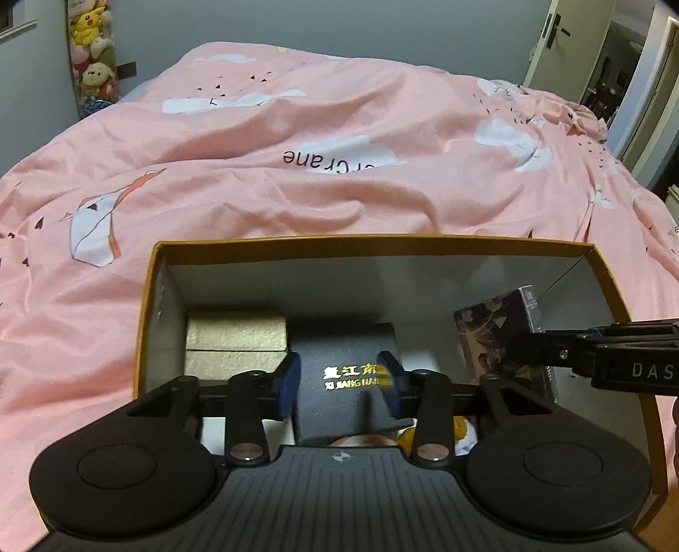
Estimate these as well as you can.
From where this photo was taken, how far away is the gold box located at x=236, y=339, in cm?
~15.2 cm.
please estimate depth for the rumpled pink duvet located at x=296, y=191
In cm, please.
~26.9 cm.
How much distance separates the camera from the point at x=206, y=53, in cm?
~53.4 cm.
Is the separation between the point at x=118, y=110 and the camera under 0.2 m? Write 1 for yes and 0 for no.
0
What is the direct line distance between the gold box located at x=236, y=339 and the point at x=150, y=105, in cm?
~35.1 cm.
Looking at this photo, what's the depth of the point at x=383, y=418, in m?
~0.163 m.
